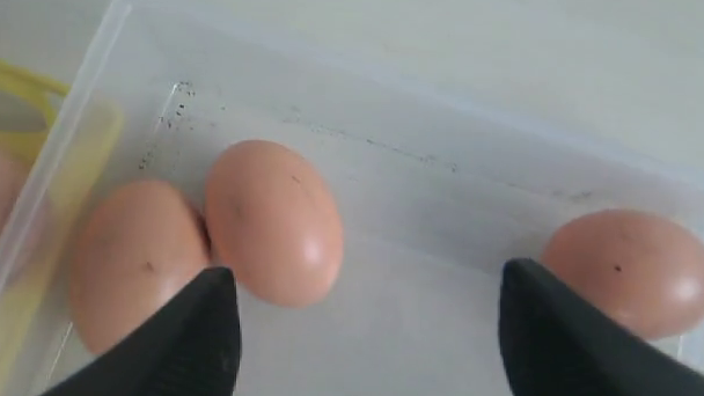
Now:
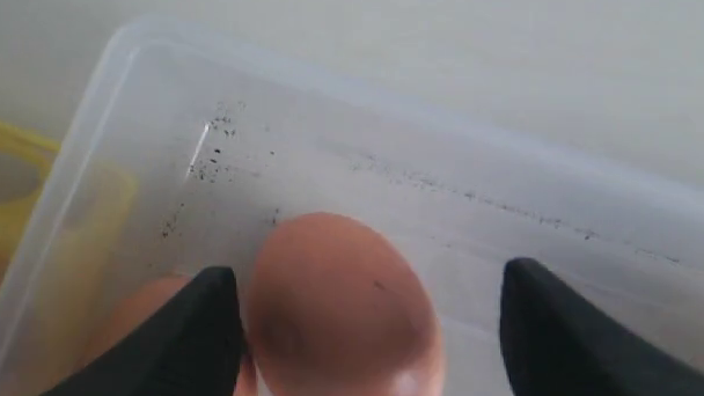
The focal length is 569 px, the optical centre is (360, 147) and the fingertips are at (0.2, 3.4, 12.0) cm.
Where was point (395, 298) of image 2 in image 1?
[308, 189]
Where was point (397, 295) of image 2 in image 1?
[310, 188]
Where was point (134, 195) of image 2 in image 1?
[121, 130]
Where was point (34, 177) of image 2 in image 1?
[40, 113]
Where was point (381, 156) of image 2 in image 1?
[305, 112]
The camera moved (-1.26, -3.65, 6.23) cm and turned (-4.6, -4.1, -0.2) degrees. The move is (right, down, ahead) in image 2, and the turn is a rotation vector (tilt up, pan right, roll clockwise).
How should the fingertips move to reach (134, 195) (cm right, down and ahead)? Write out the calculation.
Match in image 1: (121, 130)
Lens distortion: small
Corrected for the turn = (121, 130) rotated by (4.6, 4.1, 0.2) degrees = (167, 84)
Disparity in y = 84 - 195 = -111 px
Pixels from centre = 84 - 147 = -63 px
Depth = (focal length * move down - pixels from centre * move ahead) / disparity = (569 * (-3.65) - (-63) * 6.23) / (-111) = (-2076.85 - (-392.49)) / (-111) = -1684.36 / (-111) = 15.2 cm
Right of the camera = (x - centre x) * depth / focal length = (134 - 360) * 15.2 / 569 = -6.0 cm
Down from the camera = (y - centre y) * depth / focal length = (195 - 147) * 15.2 / 569 = 1.3 cm
From the fingertips = (right, down, depth) - fingertips = (-6.0, 1.3, 15.2) - (0.2, 3.4, 12.0) = (-6.2, -2.1, 3.2) cm
If I closed now, would that point be between the fingertips? no
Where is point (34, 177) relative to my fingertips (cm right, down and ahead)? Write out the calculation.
Match in image 1: (40, 113)
Lens distortion: small
Corrected for the turn = (40, 113) rotated by (4.6, 4.1, 0.2) degrees = (90, 68)
Disparity in y = 68 - 177 = -109 px
Pixels from centre = 68 - 147 = -79 px
Depth = (focal length * move down - pixels from centre * move ahead) / disparity = (569 * (-3.65) - (-79) * 6.23) / (-109) = (-2076.85 - (-492.17)) / (-109) = -1584.68 / (-109) = 14.5 cm
Right of the camera = (x - centre x) * depth / focal length = (34 - 360) * 14.5 / 569 = -8.3 cm
Down from the camera = (y - centre y) * depth / focal length = (177 - 147) * 14.5 / 569 = 0.8 cm
From the fingertips = (right, down, depth) - fingertips = (-8.3, 0.8, 14.5) - (0.2, 3.4, 12.0) = (-8.5, -2.6, 2.5) cm
If I closed now, would that point be between the fingertips? no
